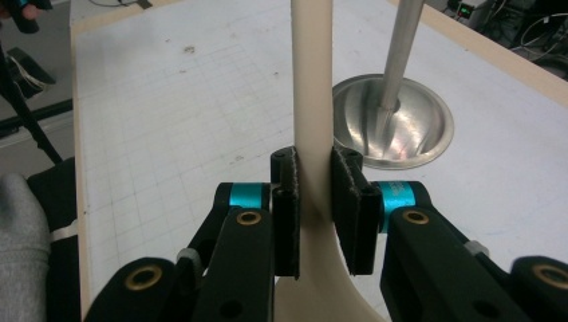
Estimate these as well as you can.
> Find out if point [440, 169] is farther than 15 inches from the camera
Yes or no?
no
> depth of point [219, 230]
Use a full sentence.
The z-distance from the camera to point [219, 230] is 3 inches.
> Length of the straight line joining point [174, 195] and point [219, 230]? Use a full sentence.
The Euclidean distance from point [174, 195] to point [219, 230] measures 9 inches.
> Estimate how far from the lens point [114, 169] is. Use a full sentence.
Along the camera's viewing axis, point [114, 169] is 13 inches out.
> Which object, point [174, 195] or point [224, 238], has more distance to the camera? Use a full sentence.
Between point [174, 195] and point [224, 238], the object deeper in the scene is point [174, 195].
